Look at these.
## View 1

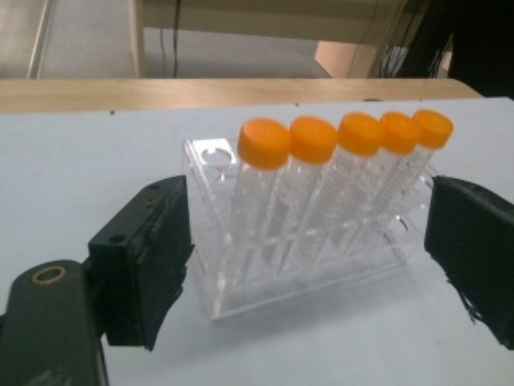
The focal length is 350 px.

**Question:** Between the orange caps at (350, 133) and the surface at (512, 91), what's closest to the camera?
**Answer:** orange caps at (350, 133)

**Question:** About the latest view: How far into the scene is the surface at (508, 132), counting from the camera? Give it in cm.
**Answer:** 45.5

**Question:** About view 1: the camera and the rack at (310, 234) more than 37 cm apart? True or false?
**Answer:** false

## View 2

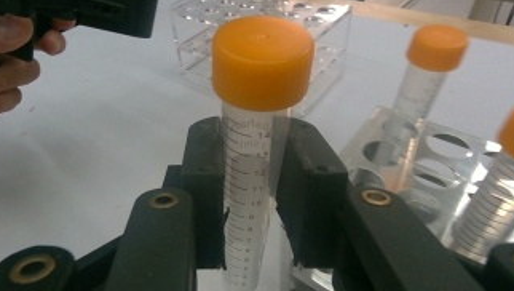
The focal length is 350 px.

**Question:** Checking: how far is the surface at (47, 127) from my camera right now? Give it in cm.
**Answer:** 31.7

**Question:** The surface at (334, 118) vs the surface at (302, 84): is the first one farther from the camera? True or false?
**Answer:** true

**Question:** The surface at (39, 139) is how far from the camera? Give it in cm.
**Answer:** 30.3

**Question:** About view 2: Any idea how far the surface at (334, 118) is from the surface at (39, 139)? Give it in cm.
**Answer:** 27.1

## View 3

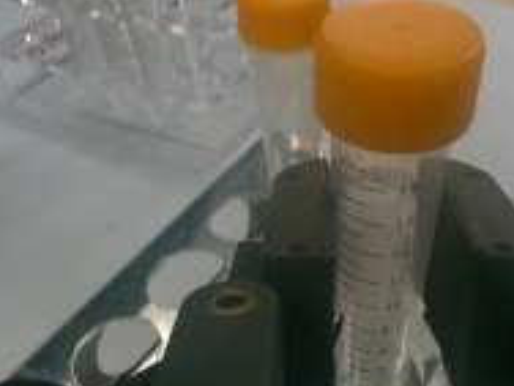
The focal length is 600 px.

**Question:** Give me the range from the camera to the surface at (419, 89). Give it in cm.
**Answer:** 6.2

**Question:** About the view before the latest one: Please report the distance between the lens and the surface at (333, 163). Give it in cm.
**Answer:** 8.1

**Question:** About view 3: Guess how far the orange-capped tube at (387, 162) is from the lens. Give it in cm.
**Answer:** 6.9

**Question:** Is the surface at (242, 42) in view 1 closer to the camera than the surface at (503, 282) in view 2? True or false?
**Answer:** false

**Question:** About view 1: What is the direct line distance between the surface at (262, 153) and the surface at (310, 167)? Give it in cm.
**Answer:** 2.4

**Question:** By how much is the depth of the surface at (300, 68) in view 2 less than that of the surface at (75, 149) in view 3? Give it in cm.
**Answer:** 25.9

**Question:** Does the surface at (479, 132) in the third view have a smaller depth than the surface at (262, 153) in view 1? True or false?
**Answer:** false

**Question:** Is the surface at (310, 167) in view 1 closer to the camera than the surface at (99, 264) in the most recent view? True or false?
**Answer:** true

